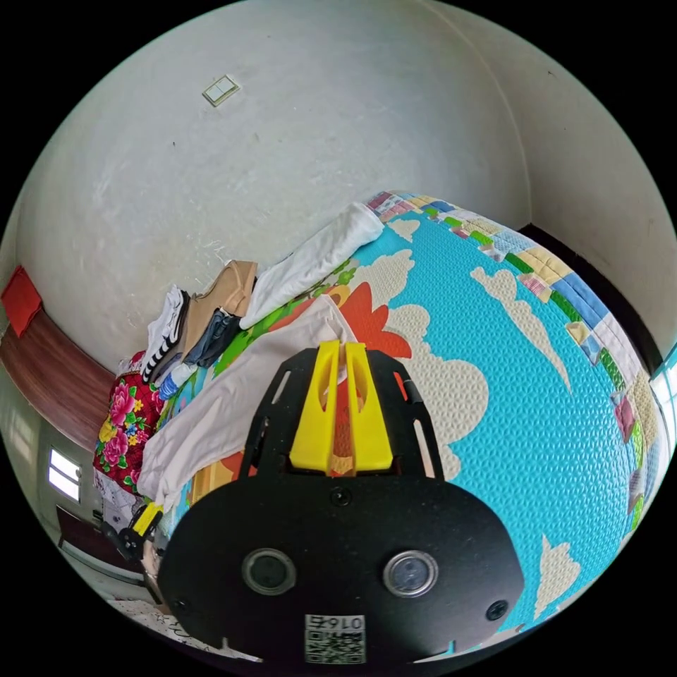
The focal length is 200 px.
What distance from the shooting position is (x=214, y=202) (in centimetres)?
64.9

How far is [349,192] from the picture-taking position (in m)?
0.763

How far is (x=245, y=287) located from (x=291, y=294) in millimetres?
314

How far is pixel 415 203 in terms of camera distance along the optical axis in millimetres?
545

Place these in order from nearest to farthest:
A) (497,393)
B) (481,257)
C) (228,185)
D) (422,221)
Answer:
(497,393) < (481,257) < (422,221) < (228,185)

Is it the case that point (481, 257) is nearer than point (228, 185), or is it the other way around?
point (481, 257)

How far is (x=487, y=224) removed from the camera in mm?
360

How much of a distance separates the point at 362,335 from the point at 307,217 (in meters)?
0.766

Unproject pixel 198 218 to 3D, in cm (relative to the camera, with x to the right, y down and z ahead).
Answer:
(-66.5, -58.1, 66.8)

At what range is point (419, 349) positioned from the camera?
265 mm

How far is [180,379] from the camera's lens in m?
0.812

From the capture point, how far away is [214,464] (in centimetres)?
36.8

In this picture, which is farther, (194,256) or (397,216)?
(194,256)

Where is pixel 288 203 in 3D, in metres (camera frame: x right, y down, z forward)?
(-0.244, -0.632, 0.747)

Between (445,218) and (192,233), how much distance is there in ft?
3.404

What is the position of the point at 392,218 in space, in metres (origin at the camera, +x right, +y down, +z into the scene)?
(0.156, -0.390, 0.536)

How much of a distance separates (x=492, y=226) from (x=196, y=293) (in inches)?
51.16

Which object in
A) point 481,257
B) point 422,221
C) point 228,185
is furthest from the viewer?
point 228,185

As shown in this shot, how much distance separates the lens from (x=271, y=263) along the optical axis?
0.921m

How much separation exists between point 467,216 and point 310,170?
675mm

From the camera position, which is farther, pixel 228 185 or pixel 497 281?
pixel 228 185

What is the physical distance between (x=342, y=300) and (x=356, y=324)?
0.101m

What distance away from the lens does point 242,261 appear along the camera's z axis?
0.859 metres
